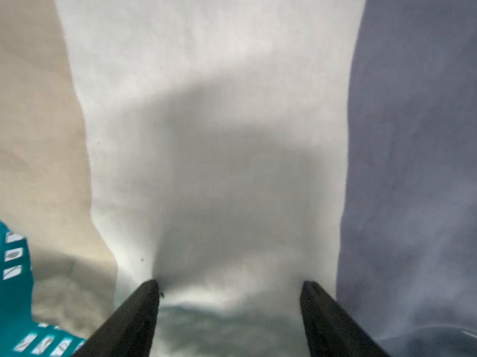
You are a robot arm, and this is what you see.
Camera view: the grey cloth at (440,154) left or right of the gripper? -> right
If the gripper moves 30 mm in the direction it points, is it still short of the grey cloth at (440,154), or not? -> Nope
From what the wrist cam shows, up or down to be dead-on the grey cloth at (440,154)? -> up
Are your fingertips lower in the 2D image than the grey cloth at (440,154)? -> Yep
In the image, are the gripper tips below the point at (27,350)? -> Nope
